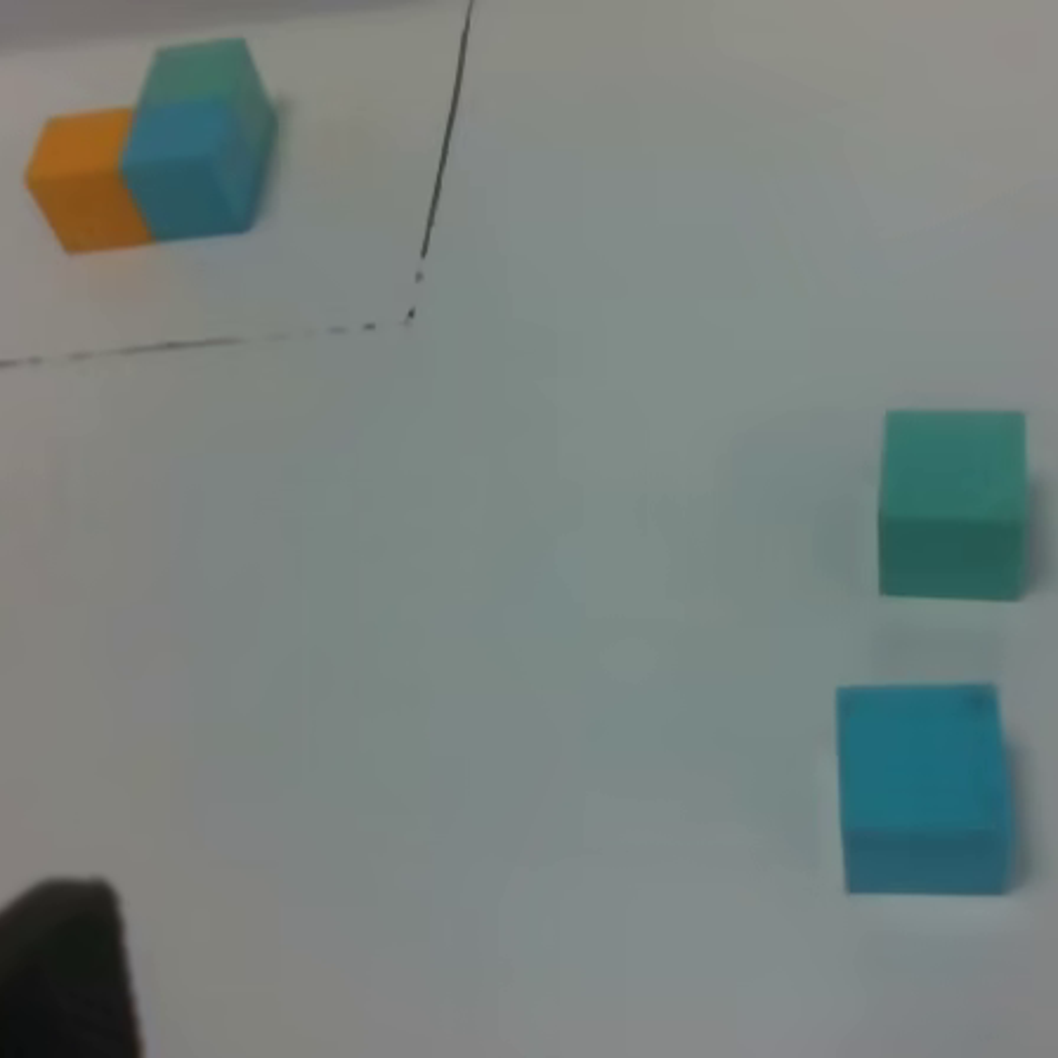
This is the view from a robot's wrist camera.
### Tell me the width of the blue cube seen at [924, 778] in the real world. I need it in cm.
Approximately 4.0 centimetres.

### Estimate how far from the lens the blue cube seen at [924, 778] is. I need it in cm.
Approximately 35.1 centimetres.

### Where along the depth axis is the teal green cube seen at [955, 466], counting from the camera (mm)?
Approximately 402 millimetres.

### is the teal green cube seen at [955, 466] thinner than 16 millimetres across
Nope.

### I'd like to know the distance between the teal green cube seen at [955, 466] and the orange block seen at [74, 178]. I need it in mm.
Approximately 360 millimetres.

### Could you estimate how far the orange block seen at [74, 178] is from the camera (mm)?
Approximately 560 millimetres.

